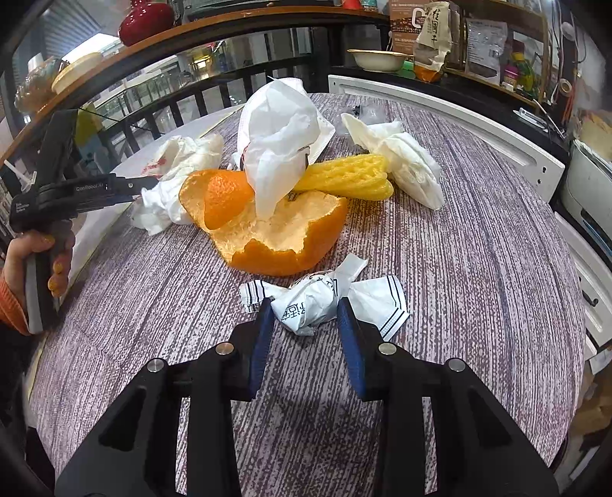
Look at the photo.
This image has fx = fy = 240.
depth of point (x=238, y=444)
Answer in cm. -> 8.8 centimetres or so.
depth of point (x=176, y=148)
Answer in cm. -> 21.3 centimetres or so.
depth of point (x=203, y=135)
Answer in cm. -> 37.7 centimetres or so.
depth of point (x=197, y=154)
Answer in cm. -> 20.4 centimetres or so.
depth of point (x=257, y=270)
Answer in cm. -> 13.2 centimetres or so.
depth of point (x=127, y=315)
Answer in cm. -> 14.5 centimetres or so.
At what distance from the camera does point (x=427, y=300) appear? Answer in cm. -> About 13.2 centimetres from the camera.
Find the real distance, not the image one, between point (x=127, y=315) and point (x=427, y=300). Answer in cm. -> About 22.4 centimetres, straight-line.
